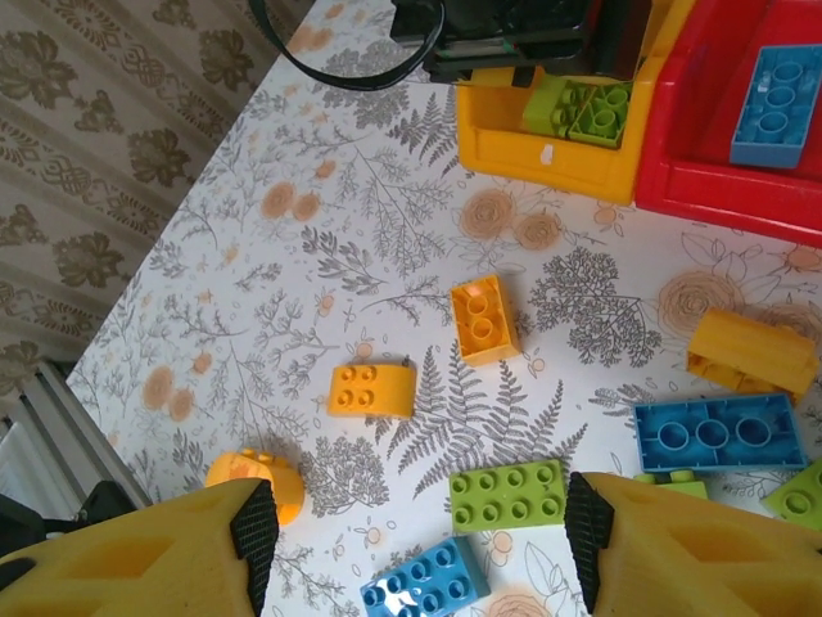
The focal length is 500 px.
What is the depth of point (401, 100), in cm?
43.9
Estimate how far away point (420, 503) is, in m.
0.299
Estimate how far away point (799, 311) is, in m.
0.245
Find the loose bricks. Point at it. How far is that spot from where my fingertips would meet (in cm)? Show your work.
Where the fingertips would meet: at (421, 499), depth ≈ 9.3 cm
Loose bricks: at (484, 318), depth ≈ 30.0 cm
Ahead = object depth − fingertip depth = 30.0 − 9.3 = 20.7 cm
Right of the fingertips ≈ 4.1 cm
Down from the fingertips ≈ -3.0 cm
Straight-line distance = √(ahead² + right² + down²) = √(20.7² + 4.1² + (-3.0)²) = 21.3 cm
